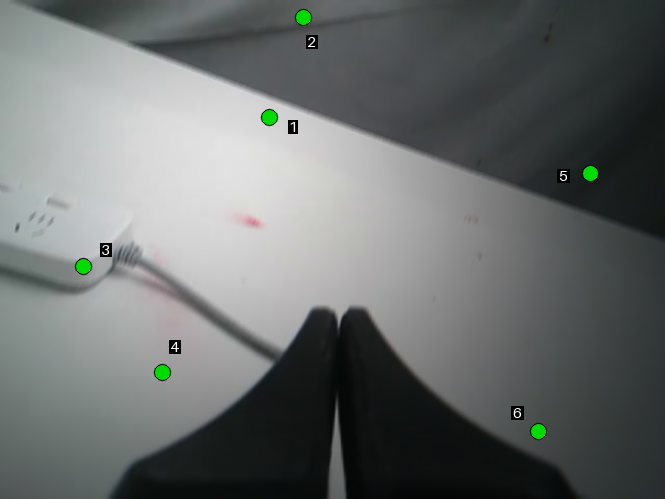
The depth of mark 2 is ninety-five centimetres.
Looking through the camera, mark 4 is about thirty-one centimetres away.
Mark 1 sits sixty-five centimetres from the camera.
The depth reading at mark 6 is thirty-five centimetres.
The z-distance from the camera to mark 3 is thirty-four centimetres.
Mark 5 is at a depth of ninety-eight centimetres.
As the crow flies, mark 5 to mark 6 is seventy-seven centimetres.
